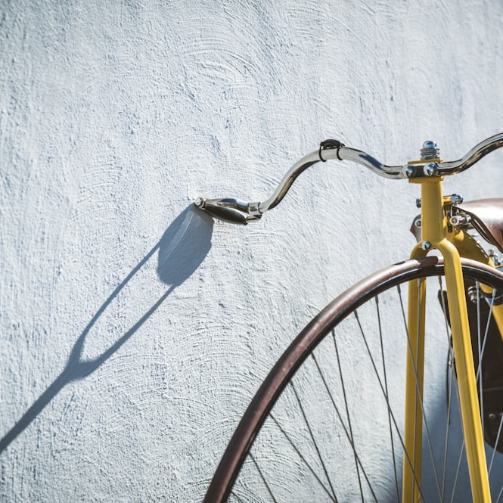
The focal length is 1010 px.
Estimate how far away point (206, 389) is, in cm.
143.4
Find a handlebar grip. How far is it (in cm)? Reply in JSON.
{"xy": [225, 211], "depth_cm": 139.8}
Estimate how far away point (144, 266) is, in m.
1.348
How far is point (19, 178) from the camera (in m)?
1.222
